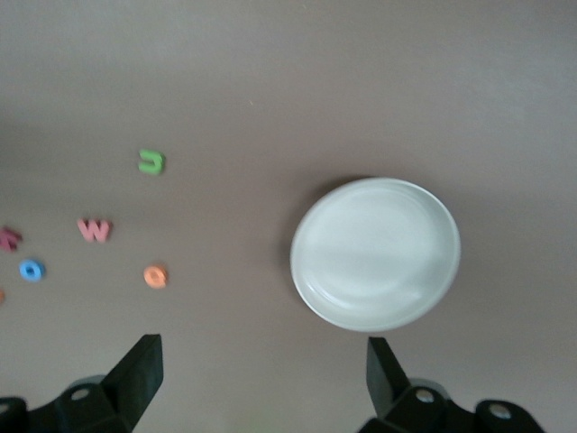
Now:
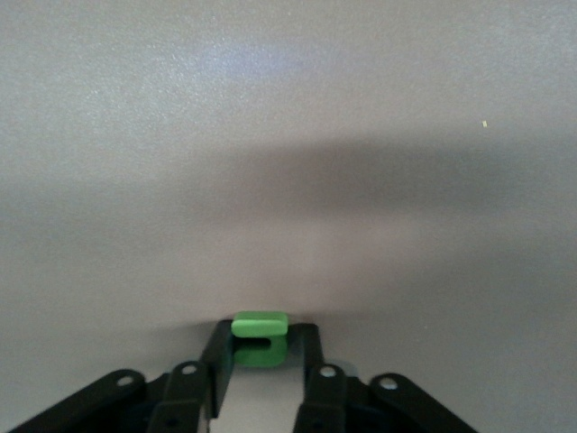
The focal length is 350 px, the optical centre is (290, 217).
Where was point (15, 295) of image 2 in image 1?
[54, 118]
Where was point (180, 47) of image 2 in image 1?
[146, 41]
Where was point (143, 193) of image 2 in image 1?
[119, 91]
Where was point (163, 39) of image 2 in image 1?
[140, 36]
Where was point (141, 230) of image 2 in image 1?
[115, 106]
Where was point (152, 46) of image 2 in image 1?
[135, 38]
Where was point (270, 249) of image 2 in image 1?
[165, 128]
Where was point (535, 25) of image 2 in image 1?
[271, 73]
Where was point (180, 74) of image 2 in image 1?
[144, 51]
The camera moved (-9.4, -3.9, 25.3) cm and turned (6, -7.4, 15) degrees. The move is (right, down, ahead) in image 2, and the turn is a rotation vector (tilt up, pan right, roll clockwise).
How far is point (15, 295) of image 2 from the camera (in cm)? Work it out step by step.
Match in image 1: (54, 118)
Lens distortion: small
Corrected for the turn = (54, 118) rotated by (-6, 7.4, -15) degrees = (106, 215)
Parallax in x = 106 - 15 = 91 px
Pixels from centre = 106 - 290 = -184 px
Depth = (focal length × move right - pixels from centre × move ahead) / parallax = (350 × (-9.4) - (-184) × 25.3) / 91 = (-3290 - (-4655.2)) / 91 = 1365.2 / 91 = 15.0 cm
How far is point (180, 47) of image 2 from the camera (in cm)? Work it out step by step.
Match in image 1: (146, 41)
Lens distortion: small
Corrected for the turn = (146, 41) rotated by (-6, 7.4, -15) degrees = (168, 125)
Parallax in y = 125 - 47 = 78 px
Pixels from centre = 125 - 217 = -92 px
Depth = (focal length × move down - pixels from centre × move ahead) / parallax = (350 × (-3.9) - (-92) × 25.3) / 78 = (-1365 - (-2327.6)) / 78 = 962.6 / 78 = 12.3 cm
